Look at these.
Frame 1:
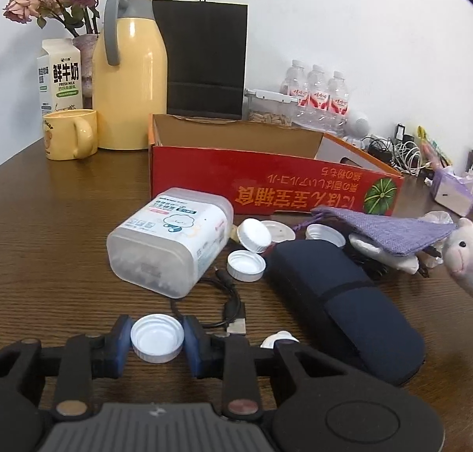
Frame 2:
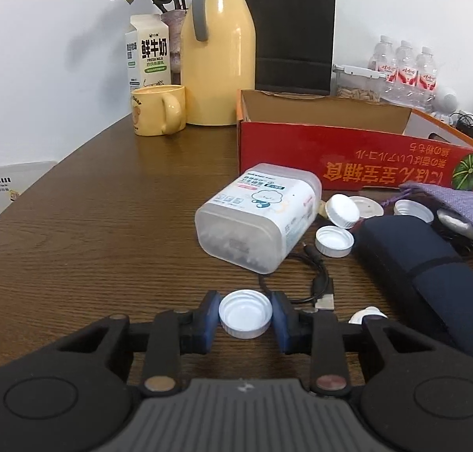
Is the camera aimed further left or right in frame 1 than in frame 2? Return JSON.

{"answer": "right"}

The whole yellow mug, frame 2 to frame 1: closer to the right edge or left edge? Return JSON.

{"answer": "left edge"}

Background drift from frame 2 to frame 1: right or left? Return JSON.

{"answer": "left"}

